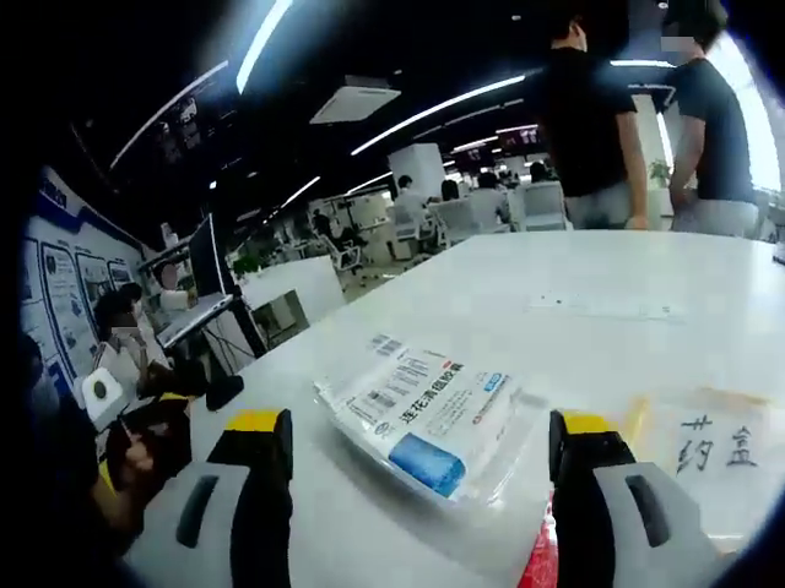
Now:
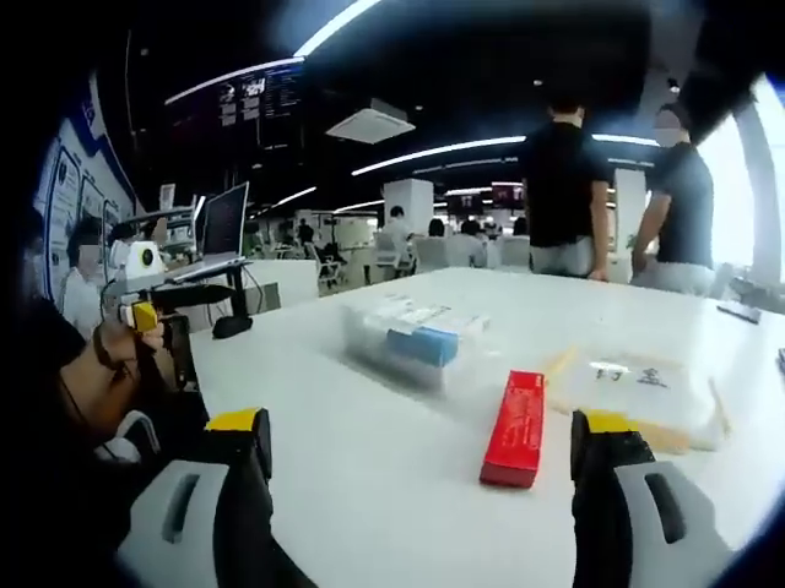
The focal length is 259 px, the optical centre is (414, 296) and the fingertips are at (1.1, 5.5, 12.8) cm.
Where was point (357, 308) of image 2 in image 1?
[341, 374]
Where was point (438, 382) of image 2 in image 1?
[450, 512]
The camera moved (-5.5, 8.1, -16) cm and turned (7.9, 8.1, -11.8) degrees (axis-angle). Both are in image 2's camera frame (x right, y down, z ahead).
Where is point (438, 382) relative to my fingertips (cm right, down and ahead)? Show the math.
Same point in image 1: (450, 512)
Lens distortion: too large to triangulate
Depth by eye: about 28.0 cm
Right of the camera: about 2.7 cm
Down from the camera: about 9.7 cm
From the fingertips = (right, down, depth) - fingertips = (2.7, 9.7, 28.0) - (1.1, 5.5, 12.8) = (1.6, 4.2, 15.2) cm
Between the fingers? no
